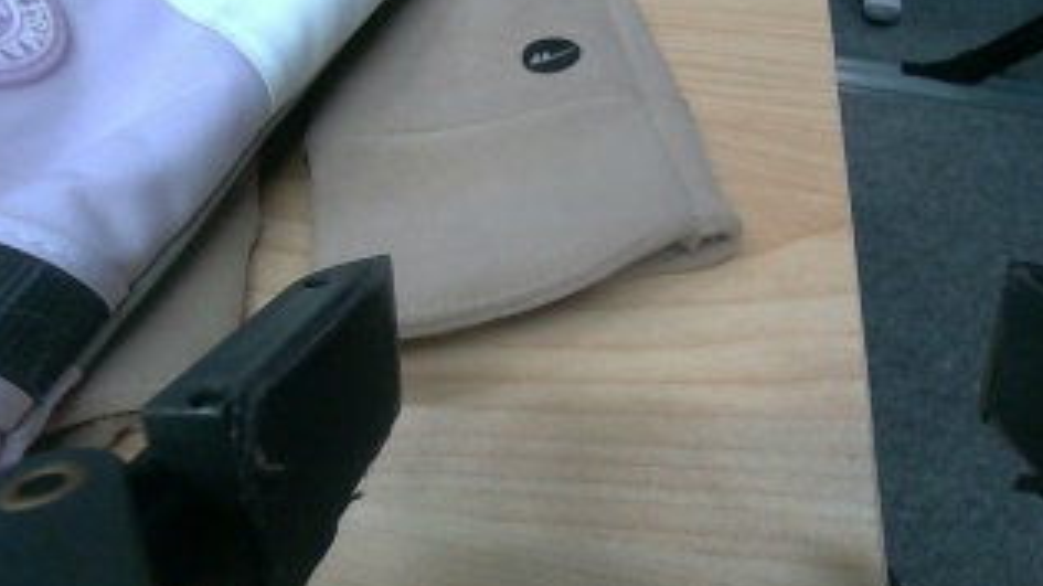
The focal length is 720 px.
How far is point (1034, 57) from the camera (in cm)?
127.2
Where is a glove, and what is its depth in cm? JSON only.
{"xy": [508, 160], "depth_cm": 16.2}
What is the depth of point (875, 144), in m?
1.113
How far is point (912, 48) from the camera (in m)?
1.292
